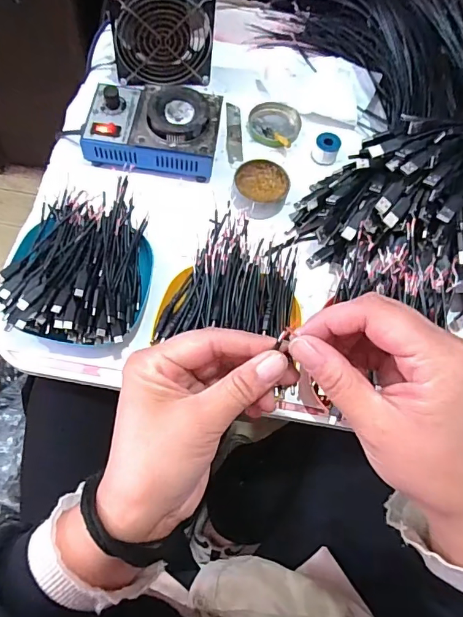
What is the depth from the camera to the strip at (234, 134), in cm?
56.7
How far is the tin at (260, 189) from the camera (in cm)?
52.0
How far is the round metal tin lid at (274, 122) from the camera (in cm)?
57.3
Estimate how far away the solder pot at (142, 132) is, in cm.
52.4
